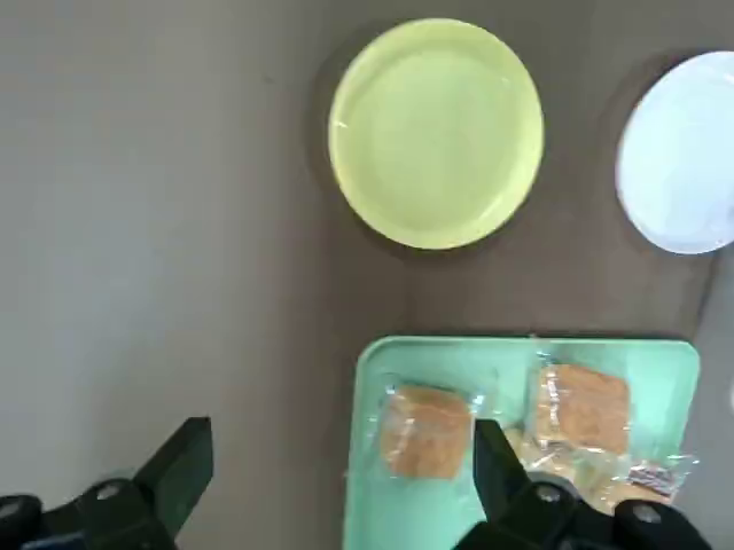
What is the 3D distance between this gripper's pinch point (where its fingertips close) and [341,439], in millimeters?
305

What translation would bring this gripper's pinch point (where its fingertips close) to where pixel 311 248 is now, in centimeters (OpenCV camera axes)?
(-4.3, -8.0, 23.7)

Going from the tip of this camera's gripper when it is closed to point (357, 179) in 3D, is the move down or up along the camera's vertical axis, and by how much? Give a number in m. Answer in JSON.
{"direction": "up", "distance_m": 0.138}

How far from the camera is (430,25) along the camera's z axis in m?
0.354

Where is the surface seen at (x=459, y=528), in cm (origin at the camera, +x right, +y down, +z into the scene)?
(10.0, 27.4, 48.8)

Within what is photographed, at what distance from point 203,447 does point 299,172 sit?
282mm

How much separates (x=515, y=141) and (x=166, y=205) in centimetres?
30.6

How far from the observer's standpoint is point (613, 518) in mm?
95

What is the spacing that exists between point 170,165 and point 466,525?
1.545 ft

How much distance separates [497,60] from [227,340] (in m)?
0.337

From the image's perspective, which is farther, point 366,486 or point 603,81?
point 366,486

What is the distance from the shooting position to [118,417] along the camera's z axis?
0.397 m

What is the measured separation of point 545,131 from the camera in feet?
1.331

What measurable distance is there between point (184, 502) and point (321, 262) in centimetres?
28.9

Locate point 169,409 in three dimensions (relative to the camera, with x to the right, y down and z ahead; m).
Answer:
(-0.182, 0.117, 0.403)

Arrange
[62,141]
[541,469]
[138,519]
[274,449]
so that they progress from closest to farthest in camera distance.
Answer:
[138,519], [62,141], [274,449], [541,469]

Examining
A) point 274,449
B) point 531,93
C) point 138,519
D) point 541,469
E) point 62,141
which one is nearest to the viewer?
point 138,519

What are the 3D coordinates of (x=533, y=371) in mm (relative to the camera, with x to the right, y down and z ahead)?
(171, 94, 460)

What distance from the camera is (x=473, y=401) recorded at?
455 millimetres

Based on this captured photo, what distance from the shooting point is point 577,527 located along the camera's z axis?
90 mm

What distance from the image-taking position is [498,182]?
1.322 ft

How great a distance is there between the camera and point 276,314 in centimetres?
40.1

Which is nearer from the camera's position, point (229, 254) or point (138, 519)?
point (138, 519)

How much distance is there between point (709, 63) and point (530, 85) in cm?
17.8

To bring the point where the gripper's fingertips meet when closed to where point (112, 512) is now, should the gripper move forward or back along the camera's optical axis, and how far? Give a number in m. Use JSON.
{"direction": "back", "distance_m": 0.068}

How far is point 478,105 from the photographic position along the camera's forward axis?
0.386m
